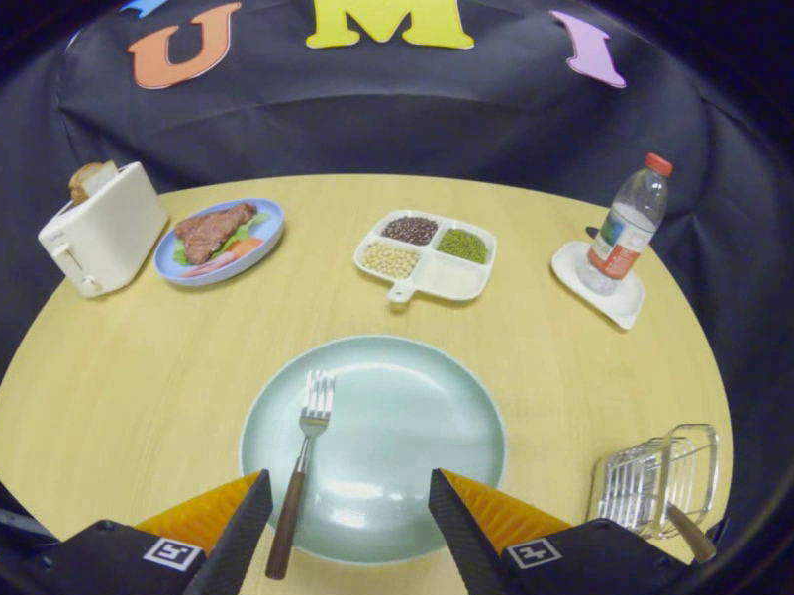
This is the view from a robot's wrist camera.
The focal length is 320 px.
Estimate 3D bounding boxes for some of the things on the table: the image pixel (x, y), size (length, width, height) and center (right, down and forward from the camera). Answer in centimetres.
- white divided dish: [437, 274], [15.4, 14.8, 2.1], [3.7, -4.8, 37.8] cm

